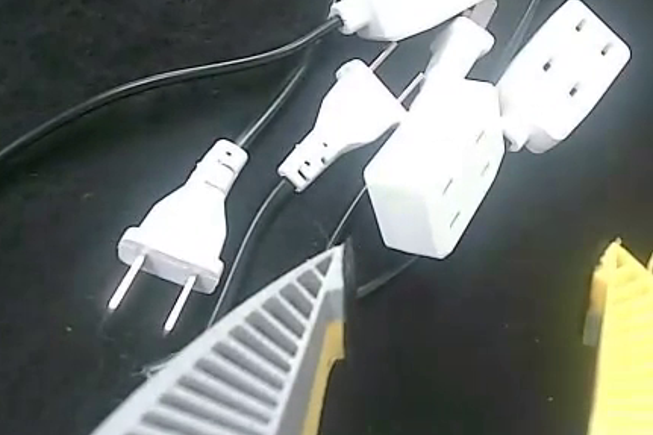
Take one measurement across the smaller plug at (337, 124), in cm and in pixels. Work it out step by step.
Physical size: about 4.0 cm
Opposite edges: (281, 177), (382, 83)
Size in the image = sqrt((382 - 281)^2 + (177 - 83)^2) = 138 px
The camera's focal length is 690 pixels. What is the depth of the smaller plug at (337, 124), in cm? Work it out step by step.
Depth = focal length * physical size / size in the image = 690 * 4.0 / 138 = 20.0 cm
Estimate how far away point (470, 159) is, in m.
0.187
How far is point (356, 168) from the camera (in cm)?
20.1
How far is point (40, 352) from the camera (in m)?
0.153
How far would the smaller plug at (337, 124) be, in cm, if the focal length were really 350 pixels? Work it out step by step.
Depth = focal length * physical size / size in the image = 350 * 4.0 / 138 = 10.1 cm
